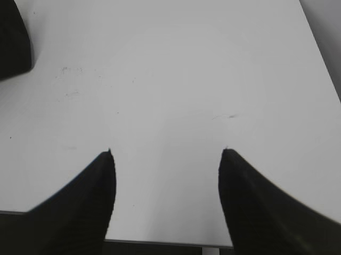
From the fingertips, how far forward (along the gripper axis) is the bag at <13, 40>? 31.4 cm
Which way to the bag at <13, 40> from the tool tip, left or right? left
